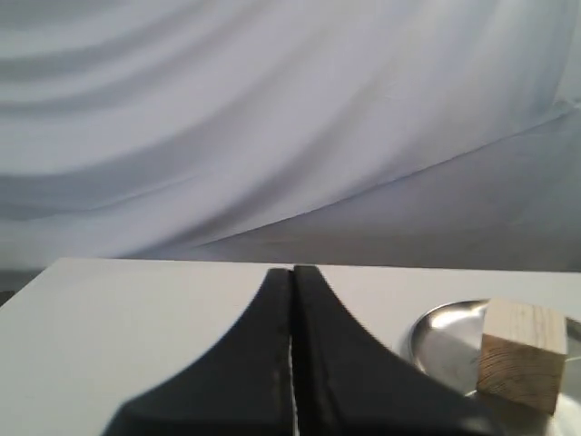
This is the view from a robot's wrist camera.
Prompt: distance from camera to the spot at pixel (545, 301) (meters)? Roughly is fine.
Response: 0.65 meters

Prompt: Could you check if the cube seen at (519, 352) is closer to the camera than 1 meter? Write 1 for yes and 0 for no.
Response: 1

